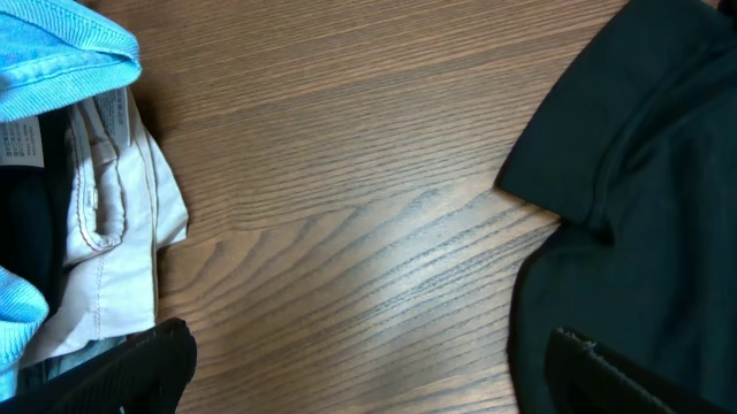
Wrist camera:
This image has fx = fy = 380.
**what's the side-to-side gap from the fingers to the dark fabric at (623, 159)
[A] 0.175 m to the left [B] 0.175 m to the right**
[B] 0.175 m to the right

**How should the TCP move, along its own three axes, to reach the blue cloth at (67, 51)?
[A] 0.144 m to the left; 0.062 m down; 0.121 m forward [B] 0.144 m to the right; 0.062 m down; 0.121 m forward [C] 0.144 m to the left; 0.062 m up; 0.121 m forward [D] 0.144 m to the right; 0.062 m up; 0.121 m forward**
[C] 0.144 m to the left; 0.062 m up; 0.121 m forward

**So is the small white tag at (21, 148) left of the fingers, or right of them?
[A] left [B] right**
[A] left

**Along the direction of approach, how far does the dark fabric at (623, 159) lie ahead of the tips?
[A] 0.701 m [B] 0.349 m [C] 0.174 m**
[C] 0.174 m

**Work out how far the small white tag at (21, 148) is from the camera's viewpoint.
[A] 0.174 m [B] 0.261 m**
[A] 0.174 m

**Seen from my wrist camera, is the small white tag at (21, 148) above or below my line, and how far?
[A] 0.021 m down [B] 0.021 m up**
[B] 0.021 m up

